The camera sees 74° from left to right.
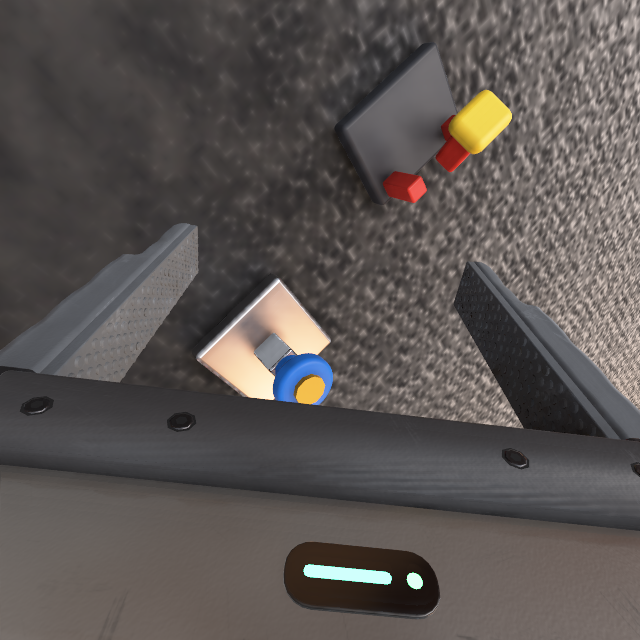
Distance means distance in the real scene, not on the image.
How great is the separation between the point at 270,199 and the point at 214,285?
7.7 centimetres

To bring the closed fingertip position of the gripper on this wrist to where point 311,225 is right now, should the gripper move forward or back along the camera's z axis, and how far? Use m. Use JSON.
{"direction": "forward", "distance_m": 0.137}

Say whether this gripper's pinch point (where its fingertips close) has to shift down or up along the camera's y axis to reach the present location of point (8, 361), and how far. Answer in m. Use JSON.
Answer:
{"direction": "down", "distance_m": 0.036}

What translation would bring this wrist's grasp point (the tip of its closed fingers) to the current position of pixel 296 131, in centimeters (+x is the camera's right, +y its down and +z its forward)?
(-2.2, -11.0, 9.9)

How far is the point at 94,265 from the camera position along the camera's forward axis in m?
0.272

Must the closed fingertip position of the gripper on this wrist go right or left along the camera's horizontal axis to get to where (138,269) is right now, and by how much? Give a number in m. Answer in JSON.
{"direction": "left", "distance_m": 0.068}

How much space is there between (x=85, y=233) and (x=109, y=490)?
9.72 inches

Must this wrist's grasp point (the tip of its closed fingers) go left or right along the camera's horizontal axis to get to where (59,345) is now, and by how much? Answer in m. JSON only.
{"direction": "left", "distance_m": 0.069}

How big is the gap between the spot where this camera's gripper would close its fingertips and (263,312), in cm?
13.6

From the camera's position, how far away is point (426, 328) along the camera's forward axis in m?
0.476

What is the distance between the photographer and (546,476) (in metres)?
0.072

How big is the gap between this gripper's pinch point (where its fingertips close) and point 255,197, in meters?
0.132

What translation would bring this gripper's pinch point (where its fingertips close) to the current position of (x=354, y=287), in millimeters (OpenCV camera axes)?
(27, -4, 188)

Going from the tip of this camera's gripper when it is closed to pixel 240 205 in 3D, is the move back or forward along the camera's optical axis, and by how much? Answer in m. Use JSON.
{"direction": "forward", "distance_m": 0.100}

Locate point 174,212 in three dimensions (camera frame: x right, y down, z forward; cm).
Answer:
(-9.8, -7.2, 28.4)

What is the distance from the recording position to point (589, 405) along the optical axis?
0.111 m

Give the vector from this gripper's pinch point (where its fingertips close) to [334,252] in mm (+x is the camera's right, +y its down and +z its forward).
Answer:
(7, -32, 160)

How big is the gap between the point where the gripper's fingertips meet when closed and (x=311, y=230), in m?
0.147

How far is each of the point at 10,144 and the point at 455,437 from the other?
26.8 cm

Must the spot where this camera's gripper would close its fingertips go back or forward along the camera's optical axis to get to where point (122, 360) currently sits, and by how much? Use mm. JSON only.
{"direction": "back", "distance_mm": 77}
